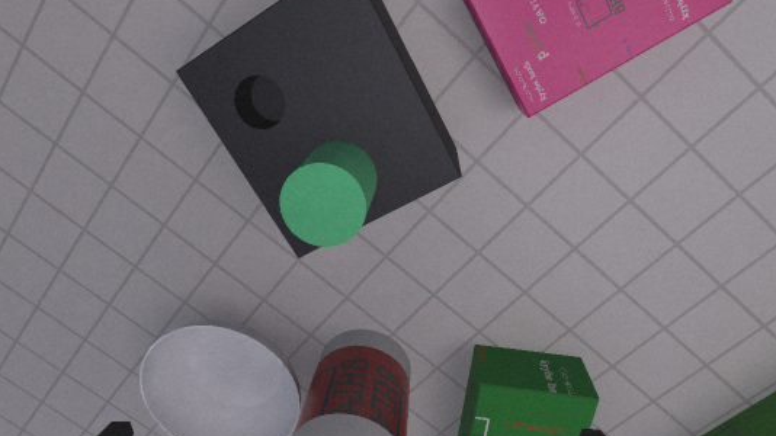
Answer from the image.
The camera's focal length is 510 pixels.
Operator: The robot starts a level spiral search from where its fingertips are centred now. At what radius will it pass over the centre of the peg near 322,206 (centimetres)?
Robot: 3.9
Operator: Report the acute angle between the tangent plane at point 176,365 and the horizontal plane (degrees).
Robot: 45
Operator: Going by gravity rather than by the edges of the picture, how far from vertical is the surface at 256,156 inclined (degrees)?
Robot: 90
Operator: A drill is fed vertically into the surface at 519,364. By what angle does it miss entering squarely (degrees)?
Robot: 90
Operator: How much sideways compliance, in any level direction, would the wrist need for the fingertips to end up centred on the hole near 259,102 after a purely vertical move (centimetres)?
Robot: 7.5
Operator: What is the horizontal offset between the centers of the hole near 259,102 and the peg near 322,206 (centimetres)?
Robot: 3.7
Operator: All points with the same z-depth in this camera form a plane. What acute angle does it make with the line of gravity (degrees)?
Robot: 70
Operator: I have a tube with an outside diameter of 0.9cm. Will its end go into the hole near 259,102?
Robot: yes
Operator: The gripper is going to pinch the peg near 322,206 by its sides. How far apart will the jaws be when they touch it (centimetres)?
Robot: 2.6
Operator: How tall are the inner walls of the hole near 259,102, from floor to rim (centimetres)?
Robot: 1.8
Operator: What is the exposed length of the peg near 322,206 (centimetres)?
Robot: 3.1
